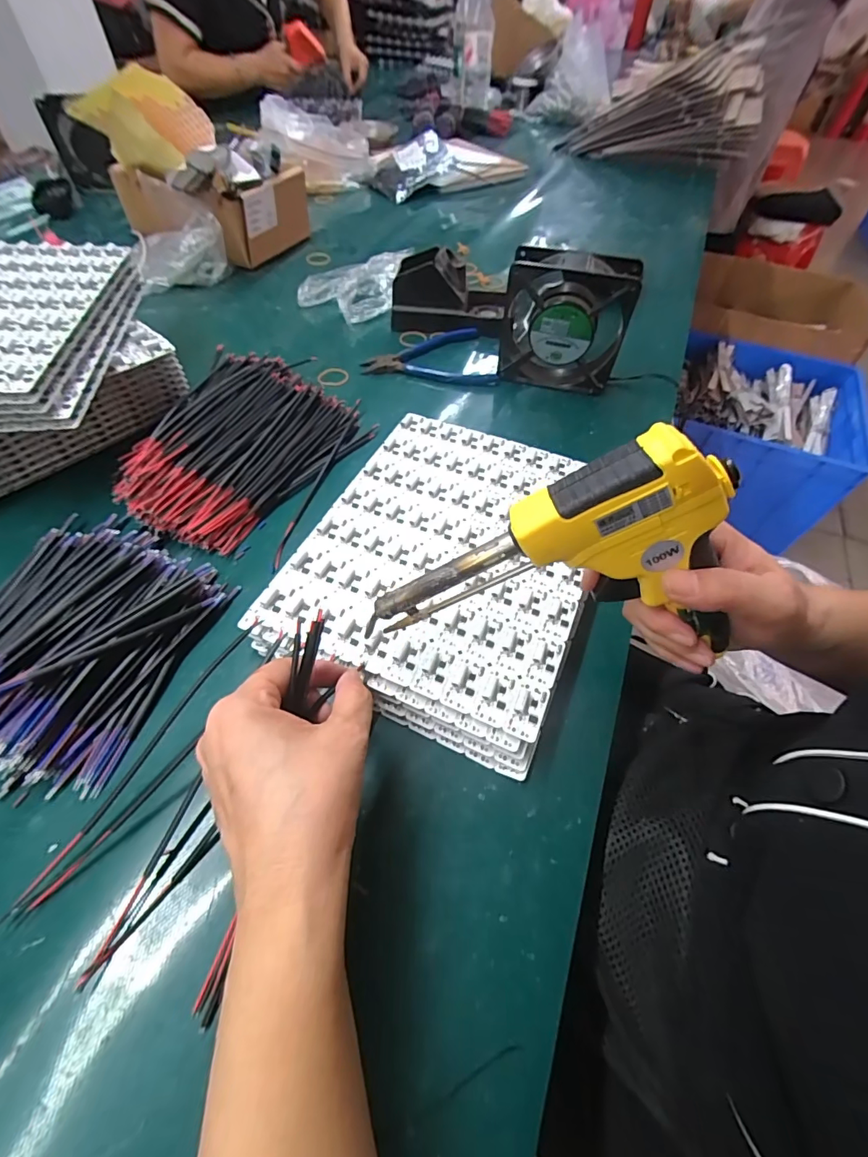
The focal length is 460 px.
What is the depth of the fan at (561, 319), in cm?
46.3
